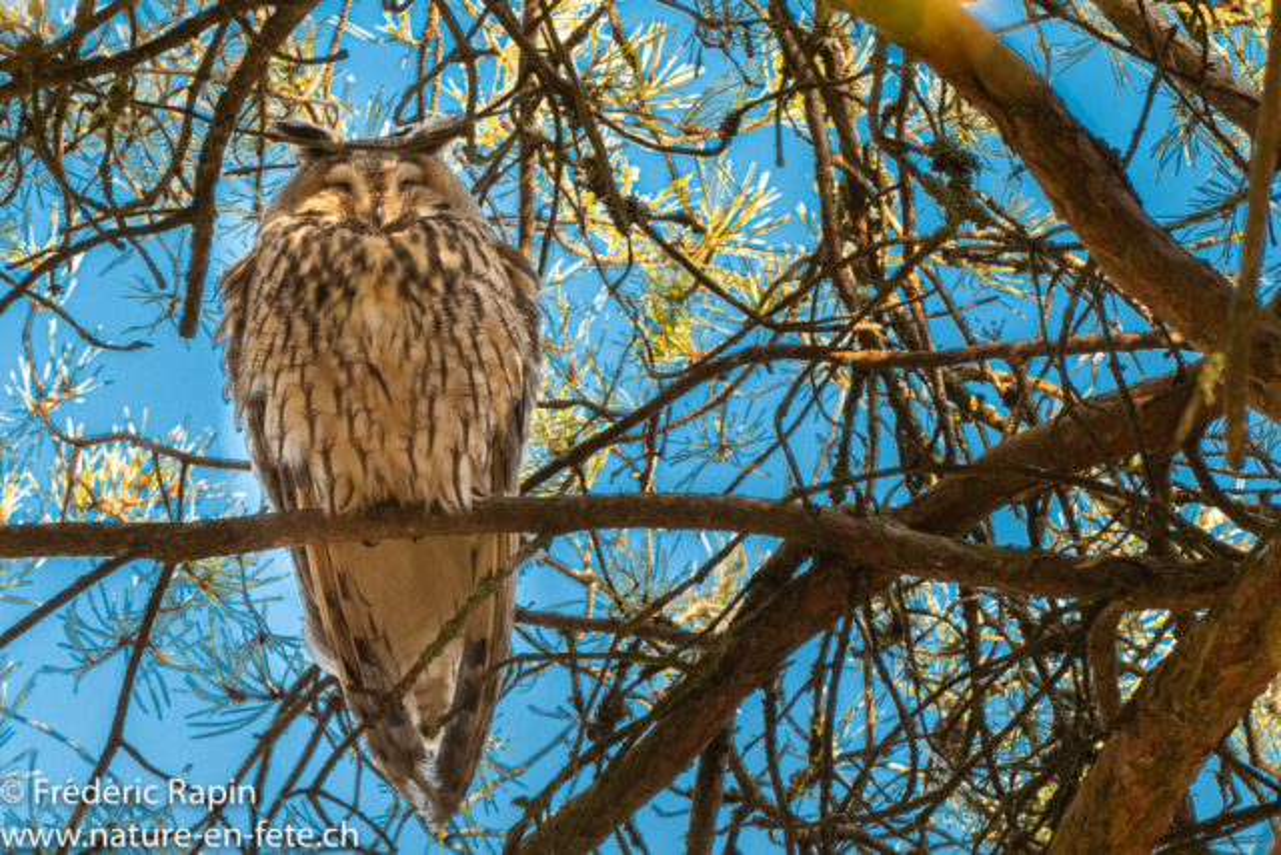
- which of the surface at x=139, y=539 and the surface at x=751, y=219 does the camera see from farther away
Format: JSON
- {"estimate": "surface at x=751, y=219"}
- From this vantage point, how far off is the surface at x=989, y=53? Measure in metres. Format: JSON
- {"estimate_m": 0.607}
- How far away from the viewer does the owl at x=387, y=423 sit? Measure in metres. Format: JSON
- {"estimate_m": 0.840}
